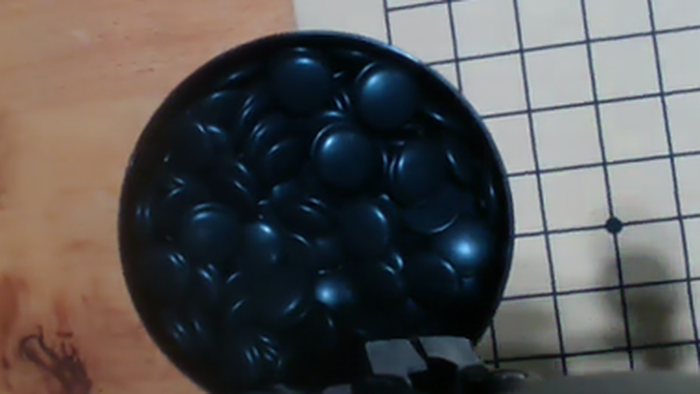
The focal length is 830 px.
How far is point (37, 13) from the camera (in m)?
0.330
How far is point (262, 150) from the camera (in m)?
0.280
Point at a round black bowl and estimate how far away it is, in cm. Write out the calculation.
Pixel: (319, 212)
Endpoints: (124, 266), (496, 149)
Size in the image = sqrt((496 - 124)^2 + (266 - 149)^2) = 390 px
True size ≈ 12.7 cm
Distance from the camera = focal length * true size / size in the image = 830 * 12.7 / 390 = 27.0 cm
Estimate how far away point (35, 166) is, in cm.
33.0
